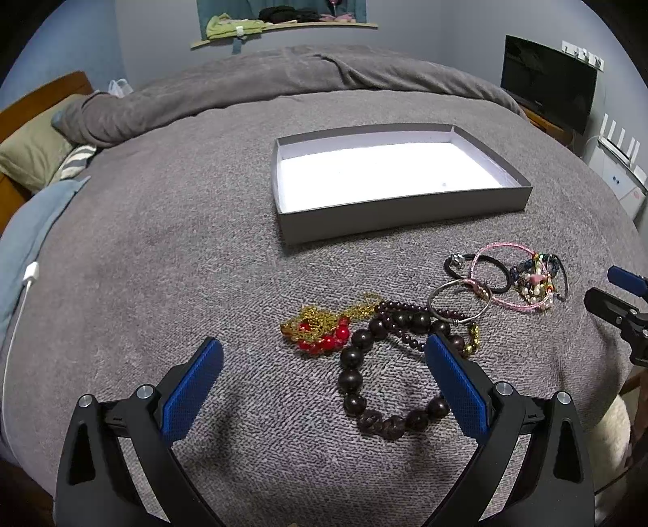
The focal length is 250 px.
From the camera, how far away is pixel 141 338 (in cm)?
16.2

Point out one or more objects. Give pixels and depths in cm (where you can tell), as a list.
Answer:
- black hair tie (478, 270)
- white charging cable (24, 292)
- metal bangle (460, 304)
- large dark bead bracelet (357, 381)
- shallow grey box (405, 221): 21.7 cm
- television (547, 81)

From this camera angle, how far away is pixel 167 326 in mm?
169

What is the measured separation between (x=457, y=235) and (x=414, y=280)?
74 millimetres

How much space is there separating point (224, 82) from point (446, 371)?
0.865m

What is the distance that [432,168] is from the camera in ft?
0.970

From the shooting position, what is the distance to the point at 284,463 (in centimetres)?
10.9

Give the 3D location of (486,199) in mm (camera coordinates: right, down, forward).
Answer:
(167, -70, 210)

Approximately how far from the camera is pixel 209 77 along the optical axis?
636 millimetres

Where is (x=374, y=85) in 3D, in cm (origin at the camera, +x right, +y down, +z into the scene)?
(15.5, -56.1, 60.8)

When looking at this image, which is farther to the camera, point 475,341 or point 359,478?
point 475,341

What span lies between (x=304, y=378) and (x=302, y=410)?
2.1 cm

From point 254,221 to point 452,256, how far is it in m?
0.195

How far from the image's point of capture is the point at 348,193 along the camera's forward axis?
0.268 m

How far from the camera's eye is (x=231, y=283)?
19.8cm

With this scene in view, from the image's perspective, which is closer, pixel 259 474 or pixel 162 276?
pixel 259 474

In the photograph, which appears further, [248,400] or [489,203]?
[489,203]

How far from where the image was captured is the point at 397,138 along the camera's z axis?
337 mm
